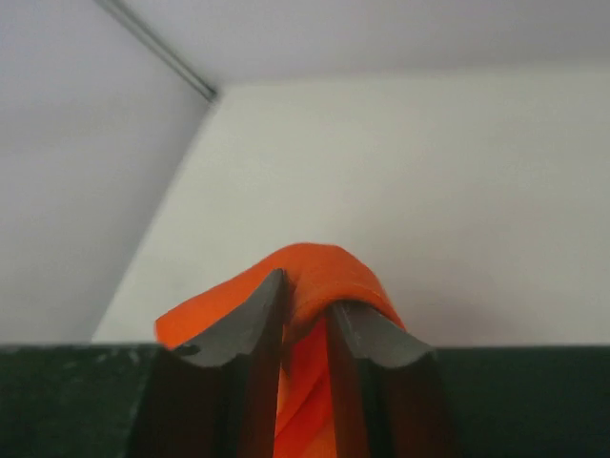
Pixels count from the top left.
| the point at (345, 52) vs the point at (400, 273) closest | point at (400, 273) |
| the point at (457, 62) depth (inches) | 20.1 |
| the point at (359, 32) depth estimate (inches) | 21.1 |
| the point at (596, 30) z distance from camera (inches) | 15.4 |
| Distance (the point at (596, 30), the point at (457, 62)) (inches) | 6.1 |
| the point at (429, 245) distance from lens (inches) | 17.8 |
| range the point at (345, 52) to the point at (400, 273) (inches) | 14.3 |
